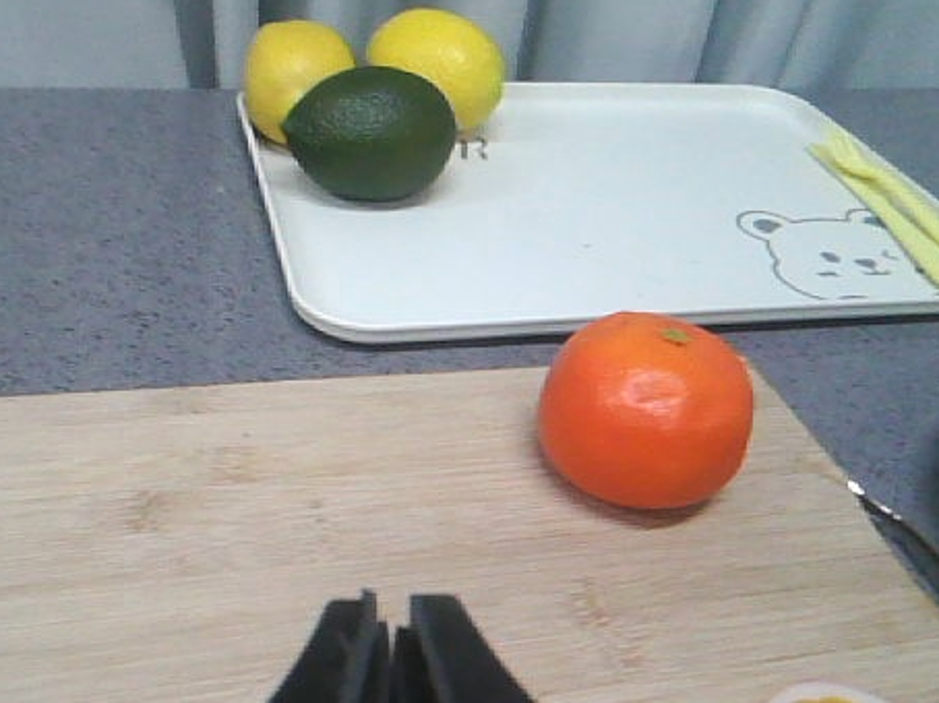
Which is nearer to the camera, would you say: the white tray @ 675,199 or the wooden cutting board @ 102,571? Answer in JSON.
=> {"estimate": "wooden cutting board"}
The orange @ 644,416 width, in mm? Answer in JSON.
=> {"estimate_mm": 67}
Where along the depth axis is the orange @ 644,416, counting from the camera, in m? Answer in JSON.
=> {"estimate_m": 0.316}
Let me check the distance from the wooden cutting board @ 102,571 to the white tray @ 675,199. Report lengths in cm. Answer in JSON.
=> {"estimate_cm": 39.5}
